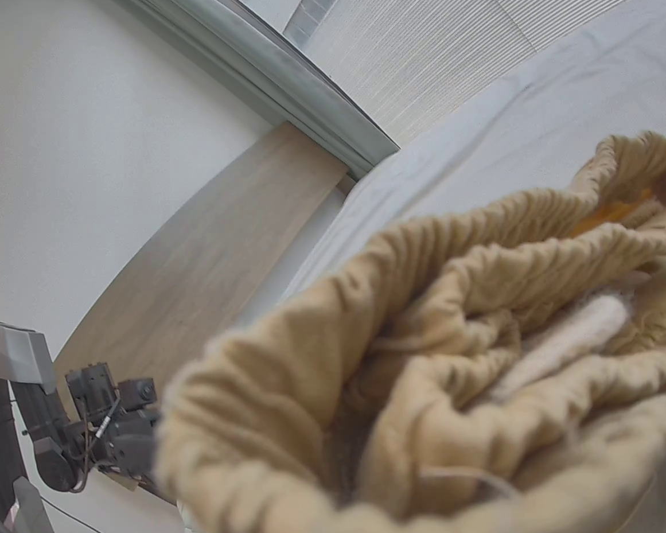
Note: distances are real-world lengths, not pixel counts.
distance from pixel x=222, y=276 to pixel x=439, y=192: 30.5 inches
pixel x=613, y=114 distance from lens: 9.1 inches
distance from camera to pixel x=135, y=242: 37.4 inches
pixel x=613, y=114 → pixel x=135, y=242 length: 48.8 inches
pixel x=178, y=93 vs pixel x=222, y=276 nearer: pixel x=222, y=276
